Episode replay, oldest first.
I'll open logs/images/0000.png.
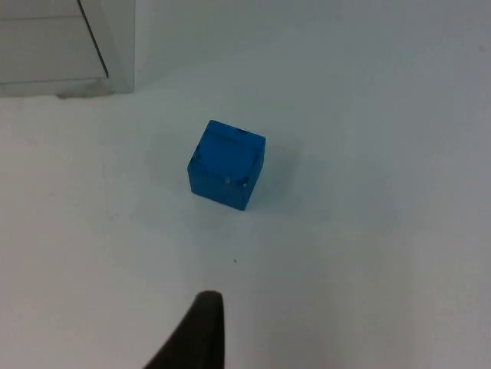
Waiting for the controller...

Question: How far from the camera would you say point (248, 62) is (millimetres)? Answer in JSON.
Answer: {"answer_mm": 479}

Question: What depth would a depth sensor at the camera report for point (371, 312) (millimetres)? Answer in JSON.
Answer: {"answer_mm": 371}

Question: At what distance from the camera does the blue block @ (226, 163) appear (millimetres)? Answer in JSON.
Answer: {"answer_mm": 370}

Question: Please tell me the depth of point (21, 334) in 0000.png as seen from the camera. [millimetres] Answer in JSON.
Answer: {"answer_mm": 361}

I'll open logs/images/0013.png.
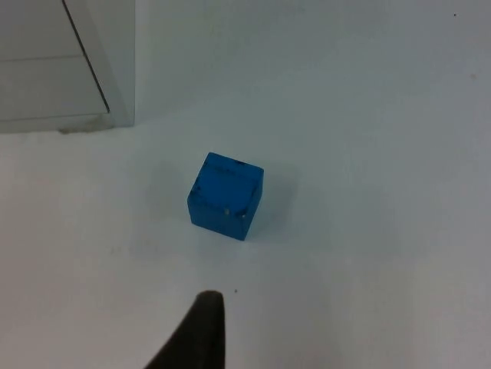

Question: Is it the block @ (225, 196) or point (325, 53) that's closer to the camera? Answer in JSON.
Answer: {"answer": "block @ (225, 196)"}

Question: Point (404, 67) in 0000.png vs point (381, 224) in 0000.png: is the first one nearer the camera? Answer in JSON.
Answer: {"answer": false}

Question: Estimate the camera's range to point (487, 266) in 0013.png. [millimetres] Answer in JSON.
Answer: {"answer_mm": 400}

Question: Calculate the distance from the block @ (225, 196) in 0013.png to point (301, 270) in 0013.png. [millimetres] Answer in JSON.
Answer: {"answer_mm": 92}

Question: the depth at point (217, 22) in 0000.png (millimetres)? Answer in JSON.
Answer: {"answer_mm": 503}

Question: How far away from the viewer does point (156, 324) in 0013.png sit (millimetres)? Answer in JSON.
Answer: {"answer_mm": 377}

